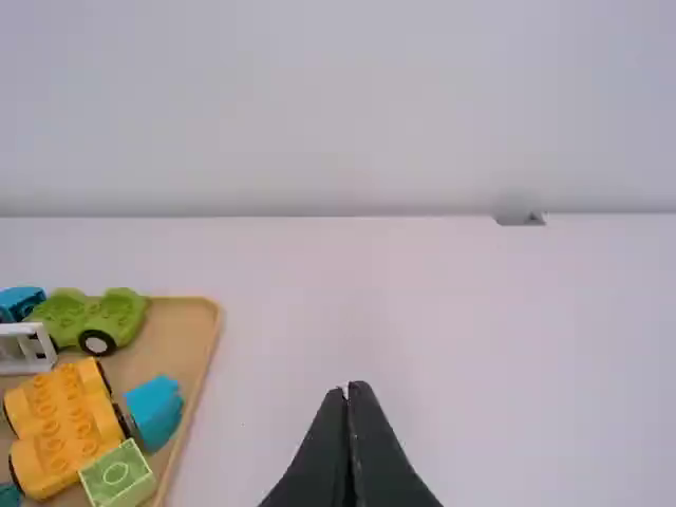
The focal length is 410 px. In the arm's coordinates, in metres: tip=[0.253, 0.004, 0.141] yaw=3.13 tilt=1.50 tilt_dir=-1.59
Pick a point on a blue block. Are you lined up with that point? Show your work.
Blue block: at (154, 410)
Going straight down, the gripper lands: below the image
Gap right in the image: about -0.126 m
Gap up in the image: about 0.118 m
Image right, in the arm's axes = (cos(yaw), sin(yaw)) = (cos(3.13), sin(3.13)) = (-1.000, 0.012)
Image up, in the arm's axes = (-sin(yaw), cos(yaw)) = (-0.012, -1.000)
Move = gap right * image right + gap up * image up = -0.126 * (-1.000, 0.012) + 0.118 * (-0.012, -1.000) = (0.125, -0.120) m
Goal = tip + move = (0.253, 0.004) + (0.125, -0.120) = (0.378, -0.116) m
Distance to move = sqrt(0.125^2 + (-0.120)^2) = 0.173 m
Lined up (within 0.02 m)? 0.173 >= 0.02, so no
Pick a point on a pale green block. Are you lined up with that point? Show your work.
Pale green block: at (117, 474)
Going straight down, the gripper lands: below the image
Gap right in the image: about -0.137 m
Gap up in the image: about 0.080 m
Image right, in the arm's axes = (cos(yaw), sin(yaw)) = (cos(3.13), sin(3.13)) = (-1.000, 0.012)
Image up, in the arm's axes = (-sin(yaw), cos(yaw)) = (-0.012, -1.000)
Move = gap right * image right + gap up * image up = -0.137 * (-1.000, 0.012) + 0.080 * (-0.012, -1.000) = (0.136, -0.082) m
Goal = tip + move = (0.253, 0.004) + (0.136, -0.082) = (0.389, -0.078) m
Distance to move = sqrt(0.136^2 + (-0.082)^2) = 0.159 m
Lined up (within 0.02 m)? 0.159 >= 0.02, so no
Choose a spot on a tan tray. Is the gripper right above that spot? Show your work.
Tan tray: at (161, 330)
Going straight down, the gripper lands: below the image
Gap right in the image: about -0.170 m
Gap up in the image: about 0.225 m
Image right, in the arm's axes = (cos(yaw), sin(yaw)) = (cos(3.13), sin(3.13)) = (-1.000, 0.012)
Image up, in the arm's axes = (-sin(yaw), cos(yaw)) = (-0.012, -1.000)
Move = gap right * image right + gap up * image up = -0.170 * (-1.000, 0.012) + 0.225 * (-0.012, -1.000) = (0.167, -0.227) m
Goal = tip + move = (0.253, 0.004) + (0.167, -0.227) = (0.420, -0.223) m
Distance to move = sqrt(0.167^2 + (-0.227)^2) = 0.282 m
Lined up (within 0.02 m)? 0.282 >= 0.02, so no
